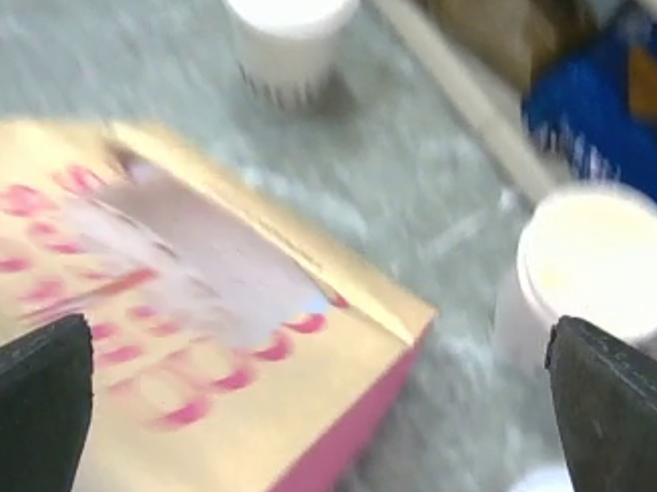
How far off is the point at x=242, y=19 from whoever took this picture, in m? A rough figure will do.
Depth: 0.49 m.
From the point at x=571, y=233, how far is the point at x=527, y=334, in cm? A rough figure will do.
They're about 7 cm apart.
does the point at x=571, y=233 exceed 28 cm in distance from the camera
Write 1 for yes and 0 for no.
1
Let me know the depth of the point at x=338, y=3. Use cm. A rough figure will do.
The camera is 49 cm from the point at x=338, y=3.
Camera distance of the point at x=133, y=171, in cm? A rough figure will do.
It's 38 cm away.
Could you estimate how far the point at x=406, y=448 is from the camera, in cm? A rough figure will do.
It's about 49 cm away.
